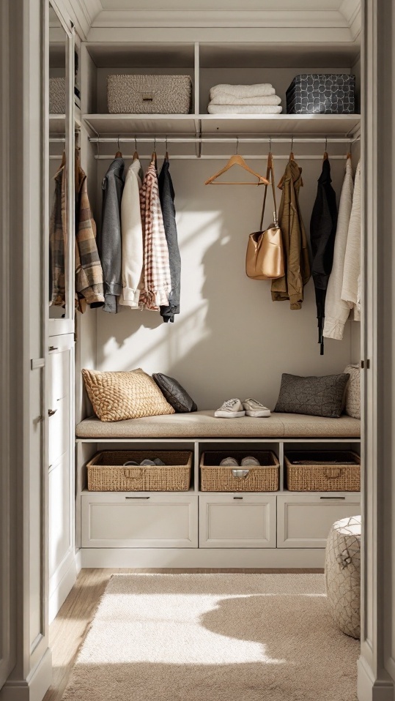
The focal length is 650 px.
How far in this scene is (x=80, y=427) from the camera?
10.9ft

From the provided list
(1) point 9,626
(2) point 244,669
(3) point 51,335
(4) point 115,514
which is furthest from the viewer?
(4) point 115,514

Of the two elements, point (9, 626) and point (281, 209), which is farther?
point (281, 209)

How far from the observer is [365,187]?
2.03 m

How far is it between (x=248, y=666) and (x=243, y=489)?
1.14m

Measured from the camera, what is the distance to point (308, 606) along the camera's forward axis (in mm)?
2774

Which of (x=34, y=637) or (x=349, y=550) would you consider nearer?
(x=34, y=637)

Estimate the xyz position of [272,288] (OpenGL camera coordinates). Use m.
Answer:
(0.43, 0.35, -3.74)

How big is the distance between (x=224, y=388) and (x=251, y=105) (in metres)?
1.61

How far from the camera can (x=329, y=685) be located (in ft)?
7.00

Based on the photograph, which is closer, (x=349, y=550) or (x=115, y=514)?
(x=349, y=550)

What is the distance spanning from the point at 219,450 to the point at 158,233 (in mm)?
1296

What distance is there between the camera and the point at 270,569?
329 centimetres

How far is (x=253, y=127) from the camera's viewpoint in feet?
11.9

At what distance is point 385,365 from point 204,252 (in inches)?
85.0

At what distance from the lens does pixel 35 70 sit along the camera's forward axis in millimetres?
2060

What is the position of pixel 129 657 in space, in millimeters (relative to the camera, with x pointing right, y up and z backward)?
(-242, -1090, -2320)

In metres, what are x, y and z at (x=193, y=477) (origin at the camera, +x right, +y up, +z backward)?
(-0.02, -0.68, -3.51)

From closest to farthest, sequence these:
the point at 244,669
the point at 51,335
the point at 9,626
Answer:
the point at 9,626
the point at 244,669
the point at 51,335

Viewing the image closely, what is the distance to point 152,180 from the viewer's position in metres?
3.56

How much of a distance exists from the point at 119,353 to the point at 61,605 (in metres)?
1.54

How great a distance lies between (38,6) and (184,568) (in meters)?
2.55

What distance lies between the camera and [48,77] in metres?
2.22
